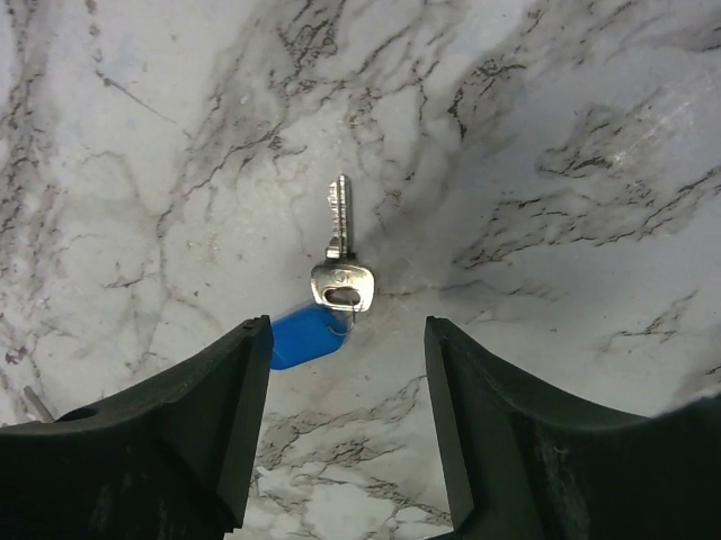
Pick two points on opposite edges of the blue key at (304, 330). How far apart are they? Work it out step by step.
Physical span ≈ 2.1 cm
Edge pixels: (297, 311), (314, 358)
Span in the image = sqrt((314 - 297)^2 + (358 - 311)^2) = 50 px
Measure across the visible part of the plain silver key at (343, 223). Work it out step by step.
Physical span ≈ 5.3 cm
Edge pixels: (343, 174), (343, 309)
Span in the image = 309 - 174 = 135 px
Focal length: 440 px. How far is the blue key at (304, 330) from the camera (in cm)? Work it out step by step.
Depth = focal length * physical span / span in the image = 440 * 2.1 / 50 = 18.5 cm
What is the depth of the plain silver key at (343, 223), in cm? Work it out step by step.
Depth = focal length * physical span / span in the image = 440 * 5.3 / 135 = 17.3 cm
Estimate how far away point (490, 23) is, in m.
0.124
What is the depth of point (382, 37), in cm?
13.3
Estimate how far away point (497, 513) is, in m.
0.072
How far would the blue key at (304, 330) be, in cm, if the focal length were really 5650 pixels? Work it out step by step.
Depth = focal length * physical span / span in the image = 5650 * 2.1 / 50 = 237.3 cm
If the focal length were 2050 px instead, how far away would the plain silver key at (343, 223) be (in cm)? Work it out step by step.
Depth = focal length * physical span / span in the image = 2050 * 5.3 / 135 = 80.5 cm
